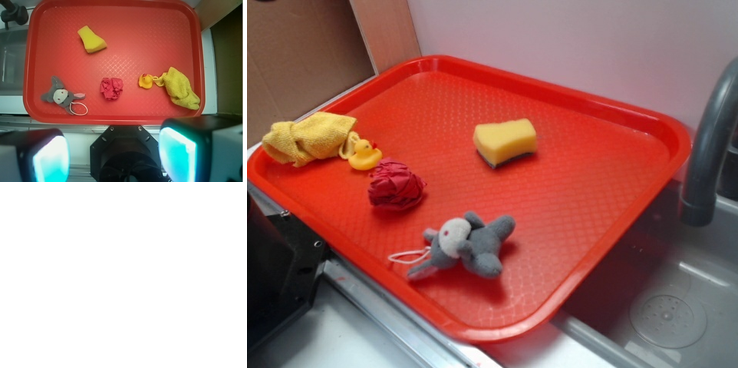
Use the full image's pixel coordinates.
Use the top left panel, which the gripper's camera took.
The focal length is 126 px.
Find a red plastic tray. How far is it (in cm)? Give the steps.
Position in the image: (113, 14)
Edges: (25, 62), (202, 62)
Size in the image = 202 − 25 = 177 px
Actual size ≈ 41.9 cm
Depth = focal length × actual size / size in the image = 126 × 41.9 / 177 = 29.8 cm
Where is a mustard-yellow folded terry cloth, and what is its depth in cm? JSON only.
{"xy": [180, 88], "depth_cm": 27.7}
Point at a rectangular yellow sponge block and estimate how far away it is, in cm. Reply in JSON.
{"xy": [91, 39], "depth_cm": 28.6}
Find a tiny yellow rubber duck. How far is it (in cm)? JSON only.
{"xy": [145, 80], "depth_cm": 28.5}
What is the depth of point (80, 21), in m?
0.30
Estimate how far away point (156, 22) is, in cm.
30.7
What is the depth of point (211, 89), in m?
0.31
